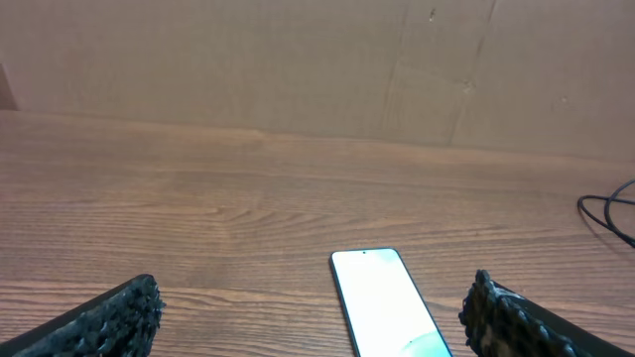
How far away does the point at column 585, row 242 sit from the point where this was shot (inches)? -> 16.3
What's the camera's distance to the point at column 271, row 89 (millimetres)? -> 583
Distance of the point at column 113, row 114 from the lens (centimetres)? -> 59.3
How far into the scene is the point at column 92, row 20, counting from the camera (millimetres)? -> 518
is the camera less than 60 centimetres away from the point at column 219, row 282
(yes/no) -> yes
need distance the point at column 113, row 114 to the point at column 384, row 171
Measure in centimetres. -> 50.3
